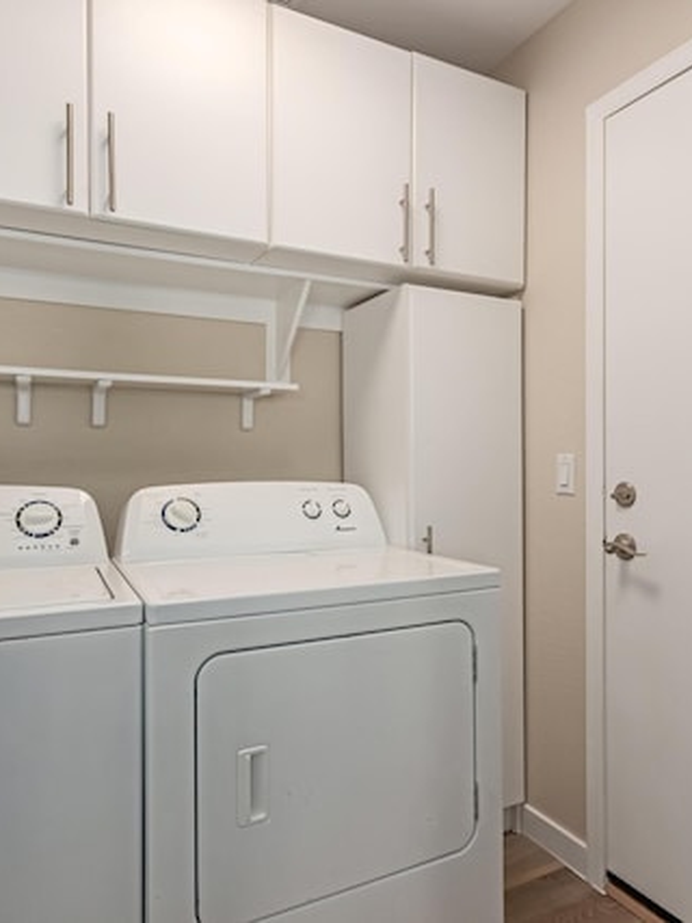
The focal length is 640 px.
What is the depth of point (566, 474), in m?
1.93
